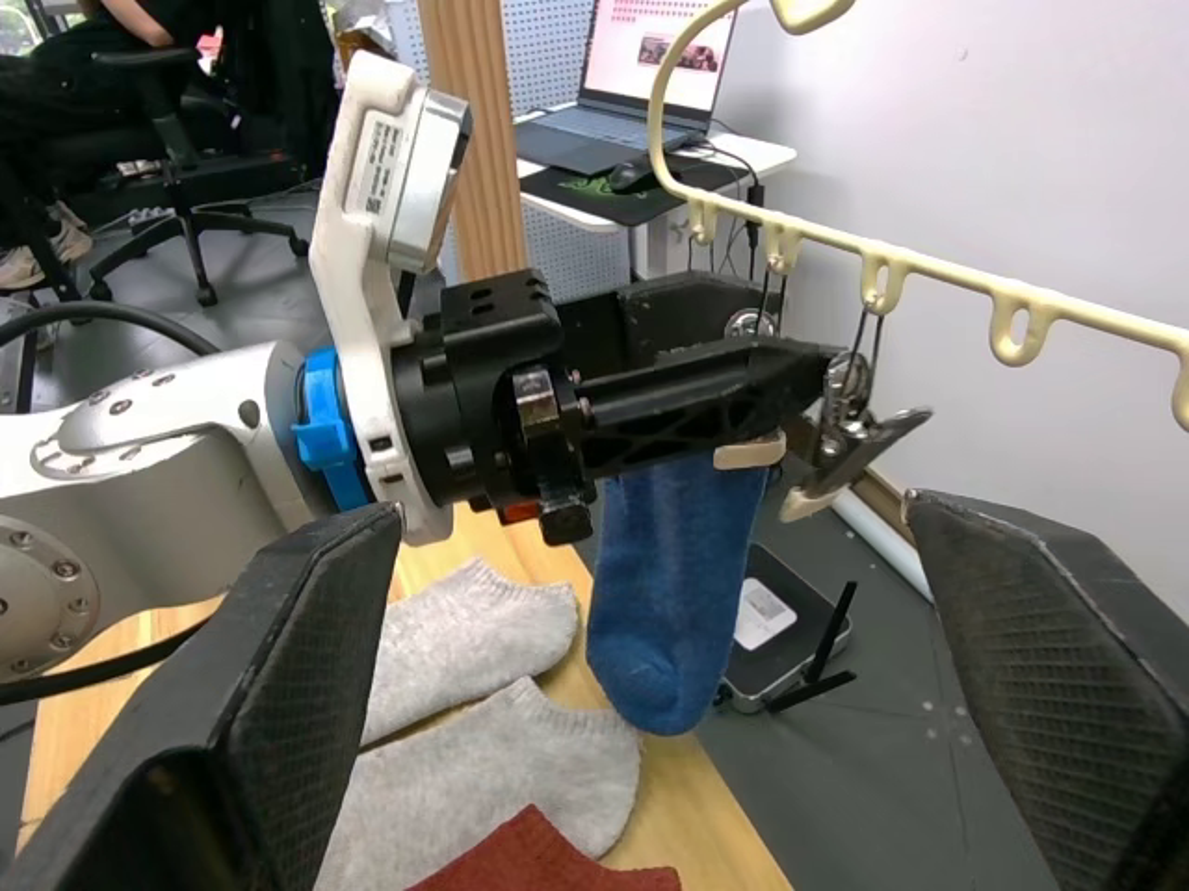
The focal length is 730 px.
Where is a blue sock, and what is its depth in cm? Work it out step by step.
Pixel: (667, 565)
Edge pixels: (594, 575), (736, 605)
Apparent size = sqrt((736 - 594)**2 + (605 - 575)**2) = 145 px
Actual size ~ 5.3 cm
Distance from the camera = focal length * actual size / apparent size = 730 * 5.3 / 145 = 26.7 cm
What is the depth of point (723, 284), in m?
0.196
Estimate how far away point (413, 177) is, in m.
0.152
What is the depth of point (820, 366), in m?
0.165
